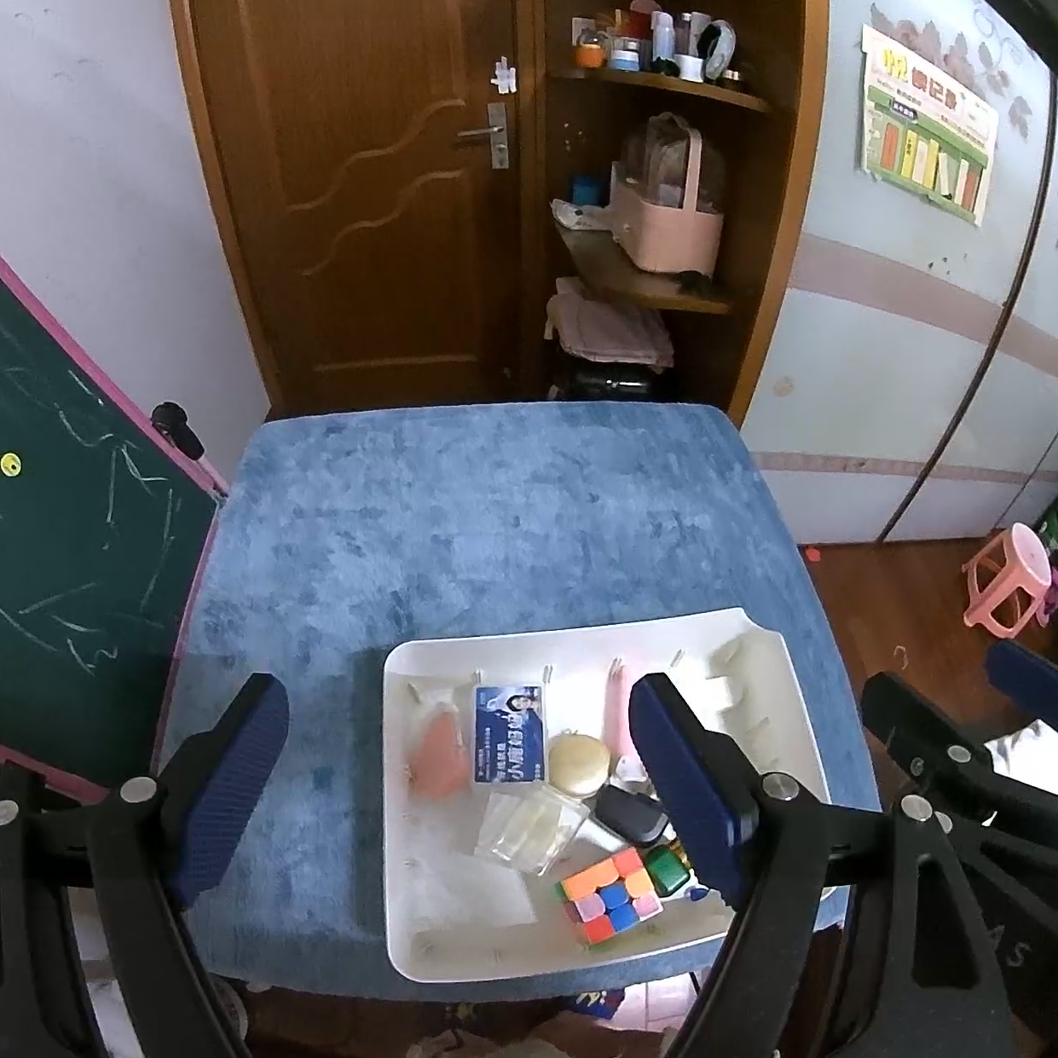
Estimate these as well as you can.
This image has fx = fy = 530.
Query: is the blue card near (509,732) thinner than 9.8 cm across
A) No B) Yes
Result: B
